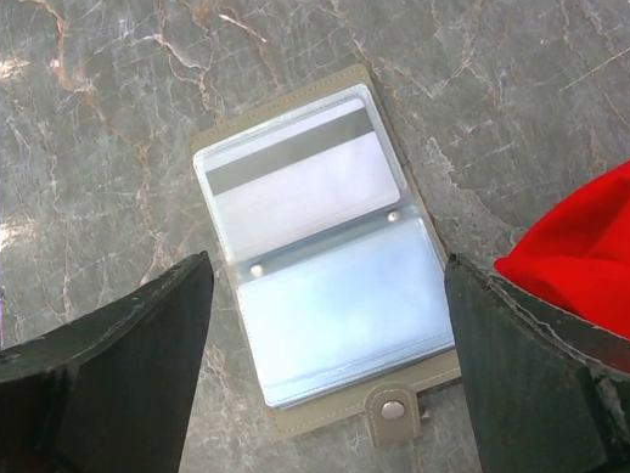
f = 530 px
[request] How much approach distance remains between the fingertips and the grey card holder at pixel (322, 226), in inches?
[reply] 2.7 inches.
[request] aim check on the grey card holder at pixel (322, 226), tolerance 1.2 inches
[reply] No.
